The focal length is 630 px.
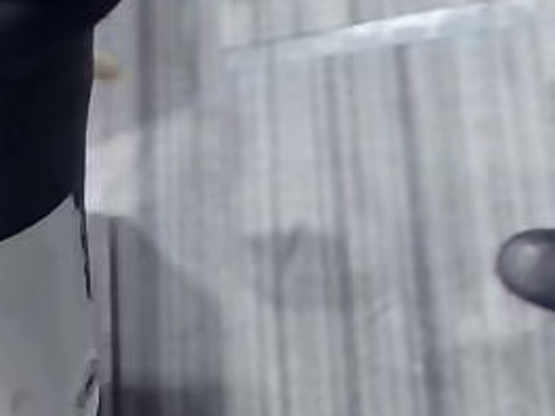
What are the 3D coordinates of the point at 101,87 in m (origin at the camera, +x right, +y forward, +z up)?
(-0.215, 0.749, 0.148)

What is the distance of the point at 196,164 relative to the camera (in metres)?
0.690

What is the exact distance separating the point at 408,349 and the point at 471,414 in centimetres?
6.9

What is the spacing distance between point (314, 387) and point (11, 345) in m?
0.578

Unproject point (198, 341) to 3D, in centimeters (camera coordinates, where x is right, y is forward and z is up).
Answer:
(-8.3, 67.8, -13.7)

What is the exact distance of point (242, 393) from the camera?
65.7 cm

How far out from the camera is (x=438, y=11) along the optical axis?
60.8 cm

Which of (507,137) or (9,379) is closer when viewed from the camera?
(9,379)

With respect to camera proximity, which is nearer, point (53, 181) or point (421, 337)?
point (53, 181)

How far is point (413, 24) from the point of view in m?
0.615

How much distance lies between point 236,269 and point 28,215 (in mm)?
602

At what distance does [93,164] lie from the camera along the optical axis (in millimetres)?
745

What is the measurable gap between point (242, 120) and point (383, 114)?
14.7 centimetres

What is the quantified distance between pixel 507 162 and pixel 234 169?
262 millimetres

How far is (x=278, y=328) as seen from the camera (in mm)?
647

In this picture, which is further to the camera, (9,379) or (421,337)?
(421,337)

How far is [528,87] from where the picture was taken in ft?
1.908

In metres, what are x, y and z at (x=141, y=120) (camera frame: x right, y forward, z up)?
(-0.158, 0.721, 0.102)

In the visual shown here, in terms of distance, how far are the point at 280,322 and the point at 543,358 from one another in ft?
0.744

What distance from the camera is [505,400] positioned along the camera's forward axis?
0.579m

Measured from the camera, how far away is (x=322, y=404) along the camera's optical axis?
0.630m
